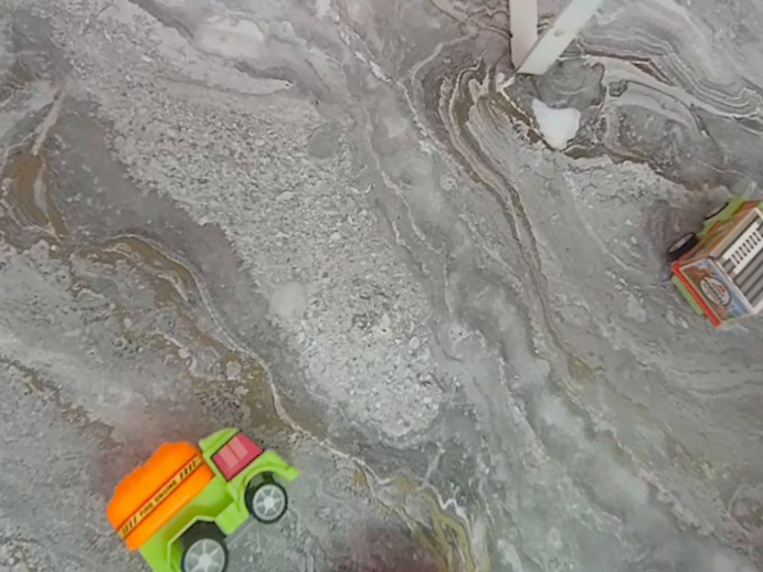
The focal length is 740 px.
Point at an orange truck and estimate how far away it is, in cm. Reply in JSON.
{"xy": [193, 497], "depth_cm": 21.5}
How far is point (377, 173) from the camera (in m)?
0.277
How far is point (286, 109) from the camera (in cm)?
27.3
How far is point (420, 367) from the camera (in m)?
0.265
